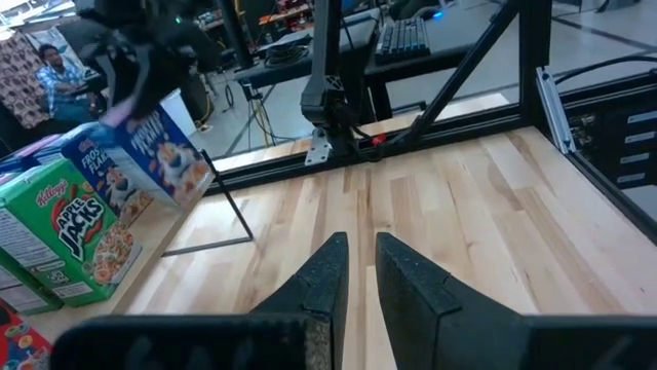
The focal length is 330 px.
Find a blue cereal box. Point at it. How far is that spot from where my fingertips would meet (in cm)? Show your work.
Where the fingertips would meet: pixel (362, 246), depth ≈ 11.0 cm
Blue cereal box: pixel (76, 148), depth ≈ 37.7 cm
Ahead = object depth - fingertip depth = 37.7 - 11.0 = 26.7 cm
Right of the fingertips ≈ -30.2 cm
Down from the fingertips ≈ -6.4 cm
Straight-line distance = √(ahead² + right² + down²) = √(26.7² + (-30.2)² + (-6.4)²) = 40.8 cm
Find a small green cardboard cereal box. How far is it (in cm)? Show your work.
Pixel: (65, 237)
Opposite edges: (13, 178), (111, 293)
Size in the image = √((111 - 13)² + (293 - 178)²) = 151 px
Actual size ≈ 12.8 cm
Distance from the camera = focal length · actual size / size in the image = 330 · 12.8 / 151 = 28.0 cm
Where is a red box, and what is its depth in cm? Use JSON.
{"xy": [26, 349], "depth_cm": 24.4}
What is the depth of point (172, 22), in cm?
39.2
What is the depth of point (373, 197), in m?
0.57
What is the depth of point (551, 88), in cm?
53.8
